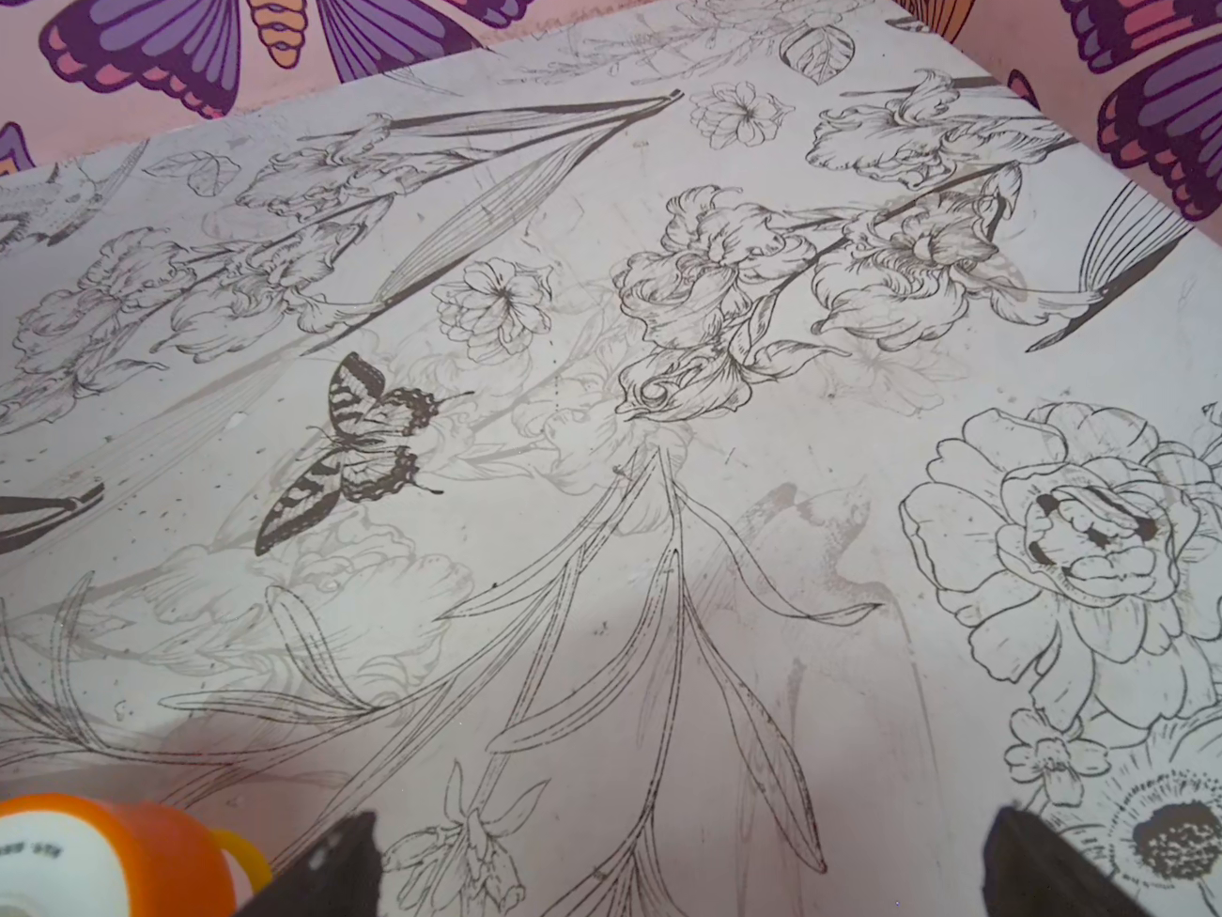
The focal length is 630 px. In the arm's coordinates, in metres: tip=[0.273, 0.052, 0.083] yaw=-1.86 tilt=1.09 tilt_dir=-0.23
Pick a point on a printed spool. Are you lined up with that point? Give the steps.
Printed spool: at (100, 876)
Spot straight below the gripper: (715, 904)
Gap right in the picture: about -0.123 m
Gap up in the picture: about 0.000 m
Picture right, in the arm's axes = (cos(yaw), sin(yaw)) = (cos(-1.86), sin(-1.86)) = (-0.285, -0.958)
Picture up, in the arm's axes = (-sin(yaw), cos(yaw)) = (0.958, -0.285)
Move = gap right * picture right + gap up * picture up = -0.123 * (-0.285, -0.958) + 0.000 * (0.958, -0.285) = (0.035, 0.118) m
Target = tip + move = (0.273, 0.052) + (0.035, 0.118) = (0.308, 0.170) m
Length of the move = sqrt(0.035^2 + 0.118^2) = 0.123 m
Lined up (within 0.02 m)? 0.123 >= 0.02, so no
